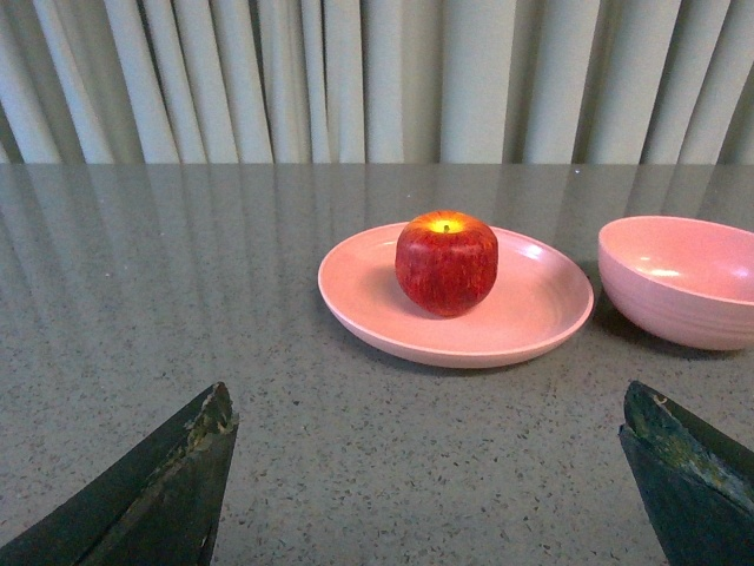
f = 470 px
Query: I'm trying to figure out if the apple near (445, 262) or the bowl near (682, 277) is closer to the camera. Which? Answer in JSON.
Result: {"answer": "apple"}
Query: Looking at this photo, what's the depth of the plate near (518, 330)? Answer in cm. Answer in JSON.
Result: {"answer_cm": 32.2}
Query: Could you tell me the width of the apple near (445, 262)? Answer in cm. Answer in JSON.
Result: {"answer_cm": 6.9}
